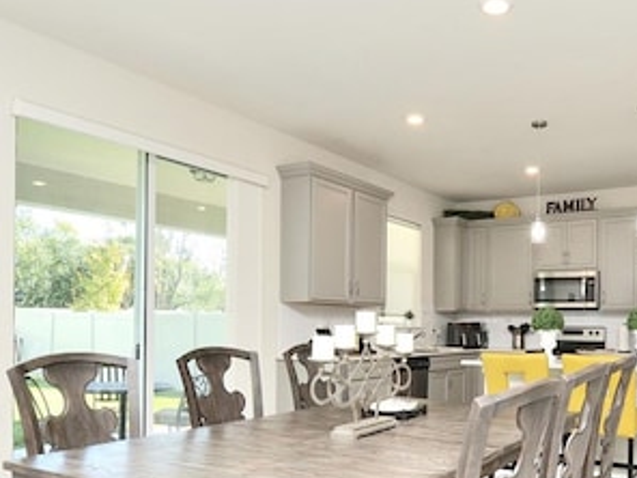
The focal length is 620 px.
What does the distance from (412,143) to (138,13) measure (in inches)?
97.2

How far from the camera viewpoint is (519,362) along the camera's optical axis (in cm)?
348

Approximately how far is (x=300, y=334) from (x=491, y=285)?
8.47 feet

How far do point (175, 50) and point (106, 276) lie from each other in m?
1.43

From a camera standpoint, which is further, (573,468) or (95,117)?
(95,117)

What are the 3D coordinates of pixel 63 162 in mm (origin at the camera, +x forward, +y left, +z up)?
(4148, 1458, 427)

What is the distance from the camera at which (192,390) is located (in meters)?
2.73

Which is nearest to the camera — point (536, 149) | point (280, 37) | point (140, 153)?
point (280, 37)

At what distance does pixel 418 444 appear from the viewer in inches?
76.1

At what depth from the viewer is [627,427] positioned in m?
3.24

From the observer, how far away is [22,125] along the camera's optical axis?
388cm

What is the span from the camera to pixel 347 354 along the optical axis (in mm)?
2393

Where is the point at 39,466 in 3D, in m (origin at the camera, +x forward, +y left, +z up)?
(1.86, 0.75, -0.64)

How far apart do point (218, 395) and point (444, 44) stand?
2.11 metres

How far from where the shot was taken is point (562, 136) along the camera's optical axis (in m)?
4.72

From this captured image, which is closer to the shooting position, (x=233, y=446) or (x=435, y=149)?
(x=233, y=446)

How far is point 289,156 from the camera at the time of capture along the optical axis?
5248 millimetres

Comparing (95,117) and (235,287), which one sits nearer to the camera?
(95,117)

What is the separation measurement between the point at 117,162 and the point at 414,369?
9.29 feet

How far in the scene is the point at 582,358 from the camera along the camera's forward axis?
11.1 feet

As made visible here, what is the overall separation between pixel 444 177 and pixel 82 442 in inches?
185

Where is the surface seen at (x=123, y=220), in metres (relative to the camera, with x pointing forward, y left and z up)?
(4.32, 1.19, 0.09)

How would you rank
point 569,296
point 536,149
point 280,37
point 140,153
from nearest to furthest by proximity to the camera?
point 280,37, point 140,153, point 536,149, point 569,296
